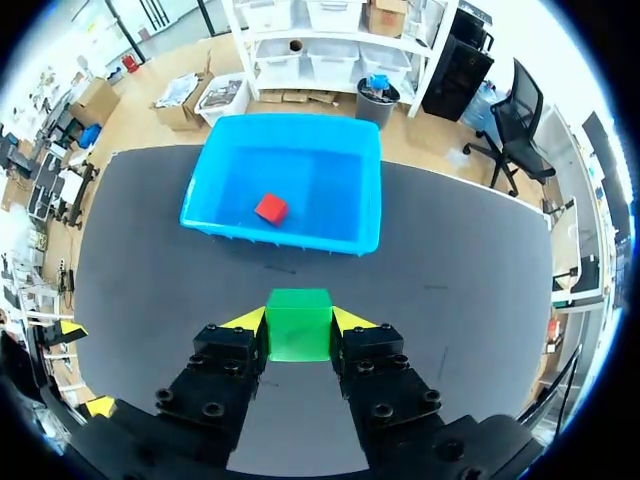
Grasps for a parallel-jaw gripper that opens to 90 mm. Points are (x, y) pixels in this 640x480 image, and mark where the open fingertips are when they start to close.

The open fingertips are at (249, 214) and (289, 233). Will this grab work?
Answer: No

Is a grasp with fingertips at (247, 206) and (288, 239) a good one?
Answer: No

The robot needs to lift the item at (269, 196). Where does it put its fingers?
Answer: [[255, 205], [291, 224]]

